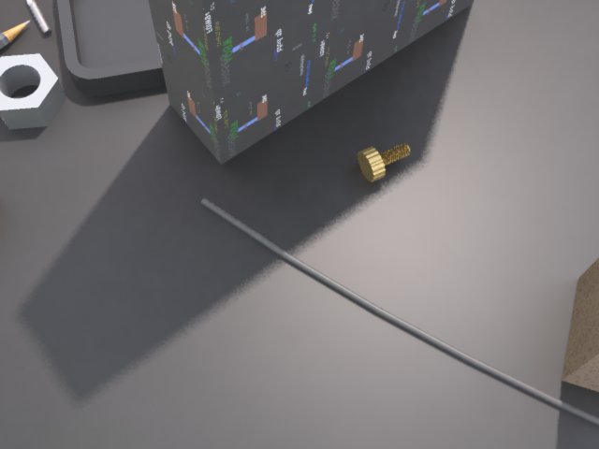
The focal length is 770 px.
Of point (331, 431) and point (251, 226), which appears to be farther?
point (251, 226)

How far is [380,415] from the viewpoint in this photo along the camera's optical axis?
39.3 centimetres

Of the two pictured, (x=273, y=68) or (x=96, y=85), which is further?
(x=96, y=85)

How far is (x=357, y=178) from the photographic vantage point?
0.453 m

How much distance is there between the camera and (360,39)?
0.448 m

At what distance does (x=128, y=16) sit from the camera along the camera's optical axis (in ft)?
1.626

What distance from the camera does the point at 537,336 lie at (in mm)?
414

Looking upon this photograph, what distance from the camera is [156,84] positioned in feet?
1.557

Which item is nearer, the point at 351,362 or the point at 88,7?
the point at 351,362

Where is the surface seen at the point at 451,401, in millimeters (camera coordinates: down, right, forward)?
(92, 79, 397)

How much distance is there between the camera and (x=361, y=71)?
48.1 cm

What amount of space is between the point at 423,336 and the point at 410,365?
17mm

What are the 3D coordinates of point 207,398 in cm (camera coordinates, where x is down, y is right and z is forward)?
(8.9, -4.7, 39.4)

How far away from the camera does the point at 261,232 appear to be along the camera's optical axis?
436 mm

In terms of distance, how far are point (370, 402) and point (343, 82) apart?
0.197 meters

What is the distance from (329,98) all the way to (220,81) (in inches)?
4.31

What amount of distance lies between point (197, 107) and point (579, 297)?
0.762 feet
